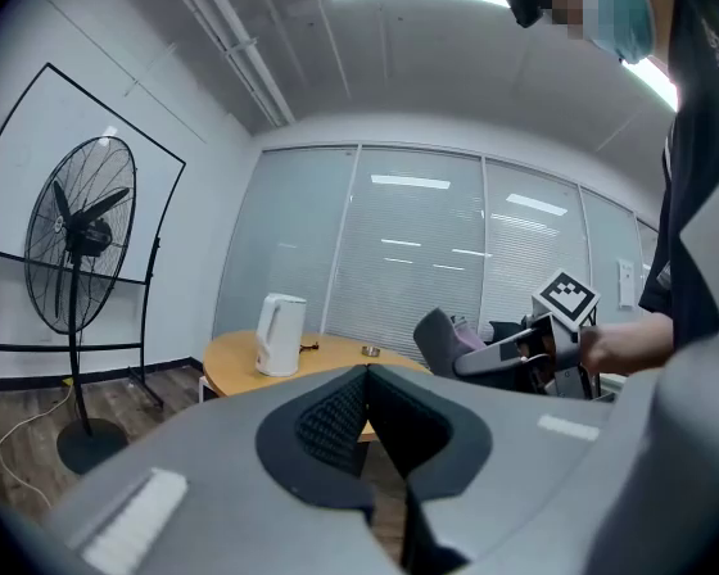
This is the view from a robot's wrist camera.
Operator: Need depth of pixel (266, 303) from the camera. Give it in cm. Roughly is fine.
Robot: about 56 centimetres
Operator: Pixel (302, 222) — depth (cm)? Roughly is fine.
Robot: about 152 centimetres
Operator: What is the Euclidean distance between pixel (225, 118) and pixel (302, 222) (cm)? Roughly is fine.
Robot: about 145 centimetres
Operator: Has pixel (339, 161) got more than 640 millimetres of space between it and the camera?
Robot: yes
